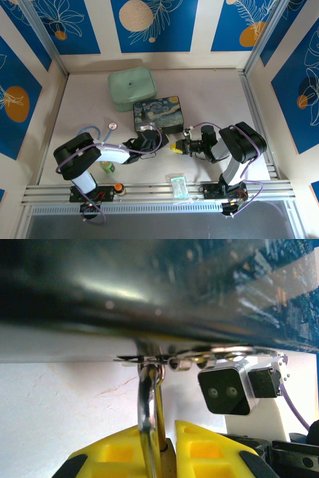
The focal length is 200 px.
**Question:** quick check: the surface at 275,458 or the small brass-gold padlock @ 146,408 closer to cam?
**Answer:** The small brass-gold padlock @ 146,408

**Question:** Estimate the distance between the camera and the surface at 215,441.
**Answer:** ~7.1 centimeters

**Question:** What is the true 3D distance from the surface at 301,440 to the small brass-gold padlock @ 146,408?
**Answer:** ~20.8 centimeters

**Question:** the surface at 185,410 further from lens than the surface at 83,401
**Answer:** Yes

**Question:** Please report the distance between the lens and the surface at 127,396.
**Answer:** ~15.5 centimeters

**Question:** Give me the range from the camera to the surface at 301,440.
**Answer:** ~19.4 centimeters

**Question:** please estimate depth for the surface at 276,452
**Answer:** ~14.9 centimeters

